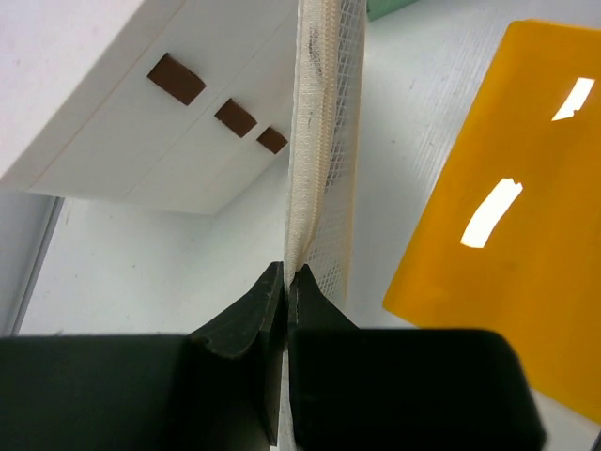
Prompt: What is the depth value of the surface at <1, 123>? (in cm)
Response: 23.4cm

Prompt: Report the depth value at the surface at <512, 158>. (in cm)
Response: 34.3cm

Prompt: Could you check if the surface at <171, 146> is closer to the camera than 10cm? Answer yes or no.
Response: no

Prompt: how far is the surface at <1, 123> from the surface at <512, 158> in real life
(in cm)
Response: 40.7cm

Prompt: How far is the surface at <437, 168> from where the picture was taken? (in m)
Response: 0.370m

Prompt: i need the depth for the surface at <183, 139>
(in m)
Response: 0.299m

